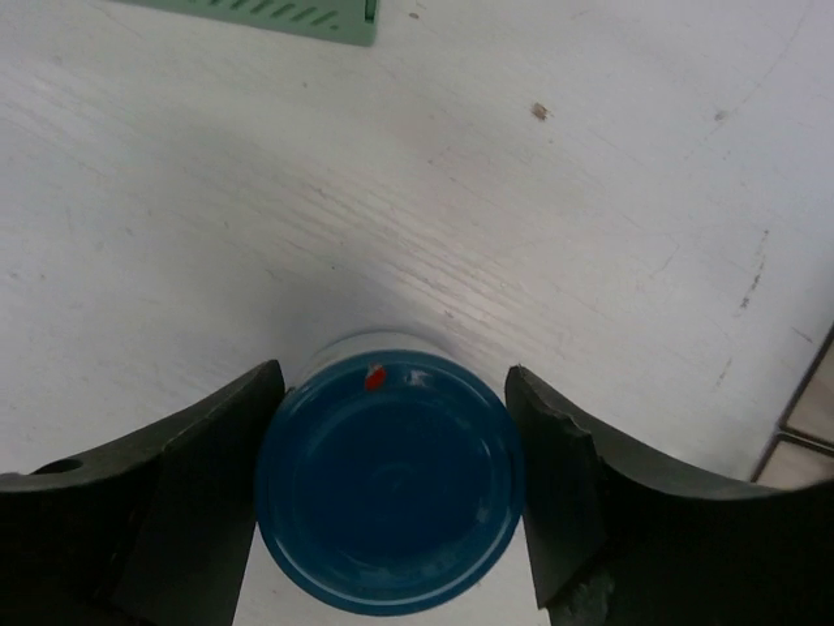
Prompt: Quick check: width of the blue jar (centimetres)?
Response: 6.0

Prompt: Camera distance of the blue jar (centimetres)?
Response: 11.5

